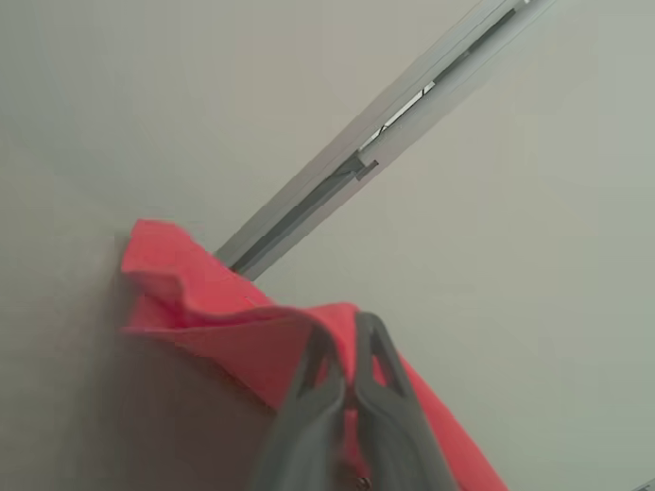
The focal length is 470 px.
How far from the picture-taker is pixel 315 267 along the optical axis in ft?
2.183

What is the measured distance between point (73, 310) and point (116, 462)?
0.289 ft

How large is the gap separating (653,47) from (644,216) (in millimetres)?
236

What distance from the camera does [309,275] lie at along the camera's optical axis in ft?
2.202

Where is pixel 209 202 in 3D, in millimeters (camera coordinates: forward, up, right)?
(598, 53, -149)

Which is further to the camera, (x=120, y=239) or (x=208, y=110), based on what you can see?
(x=208, y=110)

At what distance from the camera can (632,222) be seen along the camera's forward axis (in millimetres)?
660

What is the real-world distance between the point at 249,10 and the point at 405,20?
16.6 centimetres

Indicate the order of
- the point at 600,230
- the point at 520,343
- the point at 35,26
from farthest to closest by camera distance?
the point at 520,343
the point at 600,230
the point at 35,26

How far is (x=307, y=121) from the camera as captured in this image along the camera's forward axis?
557mm

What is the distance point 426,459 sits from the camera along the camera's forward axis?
6.3 centimetres

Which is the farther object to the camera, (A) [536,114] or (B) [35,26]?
(A) [536,114]

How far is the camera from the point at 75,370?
223 mm

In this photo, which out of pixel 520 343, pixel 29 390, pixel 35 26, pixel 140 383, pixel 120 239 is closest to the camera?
pixel 29 390

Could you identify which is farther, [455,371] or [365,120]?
[455,371]

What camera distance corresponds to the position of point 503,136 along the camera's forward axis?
58.9 cm

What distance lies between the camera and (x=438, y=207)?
632 mm

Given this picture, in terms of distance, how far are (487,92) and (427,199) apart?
0.152m

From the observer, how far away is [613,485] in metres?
0.977

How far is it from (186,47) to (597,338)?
0.753 meters

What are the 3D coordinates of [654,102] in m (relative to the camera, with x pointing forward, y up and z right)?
(0.577, 0.184, 0.416)

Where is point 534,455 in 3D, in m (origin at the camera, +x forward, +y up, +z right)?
(0.901, -0.422, 0.412)

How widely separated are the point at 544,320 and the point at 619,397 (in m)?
0.275
